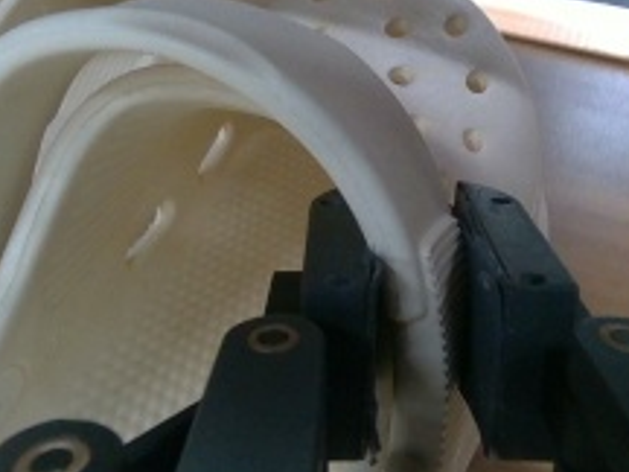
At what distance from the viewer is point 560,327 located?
74 mm

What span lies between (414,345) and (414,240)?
1.4 centimetres

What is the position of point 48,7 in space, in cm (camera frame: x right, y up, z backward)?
(-10.3, 8.9, -24.7)

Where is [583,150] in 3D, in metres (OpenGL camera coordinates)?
(0.114, 0.036, -0.259)

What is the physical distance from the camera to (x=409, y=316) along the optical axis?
0.276 ft

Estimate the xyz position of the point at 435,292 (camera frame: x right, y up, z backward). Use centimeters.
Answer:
(1.6, -0.7, -8.3)

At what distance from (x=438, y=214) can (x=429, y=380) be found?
0.02m

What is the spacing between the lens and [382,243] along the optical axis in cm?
8.4

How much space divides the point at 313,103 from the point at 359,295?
0.03m

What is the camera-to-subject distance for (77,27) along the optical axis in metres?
0.09

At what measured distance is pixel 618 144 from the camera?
10.23 inches

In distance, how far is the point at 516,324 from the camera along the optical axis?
0.246ft

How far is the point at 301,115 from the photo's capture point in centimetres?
8.3

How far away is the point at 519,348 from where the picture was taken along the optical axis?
0.08 meters

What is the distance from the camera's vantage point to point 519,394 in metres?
0.08

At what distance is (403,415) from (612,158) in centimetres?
20.9
